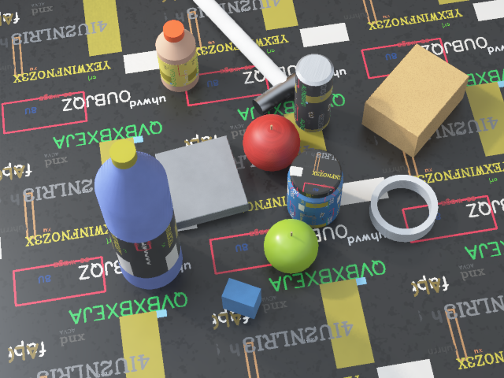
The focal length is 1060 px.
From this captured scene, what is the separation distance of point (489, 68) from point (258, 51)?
352 mm

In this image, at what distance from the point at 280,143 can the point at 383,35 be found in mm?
290

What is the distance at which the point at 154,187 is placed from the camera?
125.3 cm

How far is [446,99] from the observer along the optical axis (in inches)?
59.86

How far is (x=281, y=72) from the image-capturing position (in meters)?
1.594

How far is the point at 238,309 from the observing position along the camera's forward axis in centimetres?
143.1

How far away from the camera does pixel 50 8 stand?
168.5cm

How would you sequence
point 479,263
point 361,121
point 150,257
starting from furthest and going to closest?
point 361,121 > point 479,263 > point 150,257

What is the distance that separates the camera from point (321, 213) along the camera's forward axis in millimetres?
1455

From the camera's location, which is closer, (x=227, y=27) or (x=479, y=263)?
(x=479, y=263)

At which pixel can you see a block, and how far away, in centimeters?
(241, 298), 140.6 centimeters

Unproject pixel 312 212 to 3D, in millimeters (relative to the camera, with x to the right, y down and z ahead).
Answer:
(82, 32, 1449)

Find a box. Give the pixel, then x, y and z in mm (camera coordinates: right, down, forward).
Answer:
(414, 100), at (233, -127, 1521)

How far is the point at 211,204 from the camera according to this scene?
4.904 ft

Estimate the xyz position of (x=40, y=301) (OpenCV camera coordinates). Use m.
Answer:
(-0.290, 0.154, 1.458)

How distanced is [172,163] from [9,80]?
0.993 ft

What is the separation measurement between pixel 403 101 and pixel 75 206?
493 millimetres

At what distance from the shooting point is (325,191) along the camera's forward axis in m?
1.409

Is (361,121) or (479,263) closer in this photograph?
(479,263)
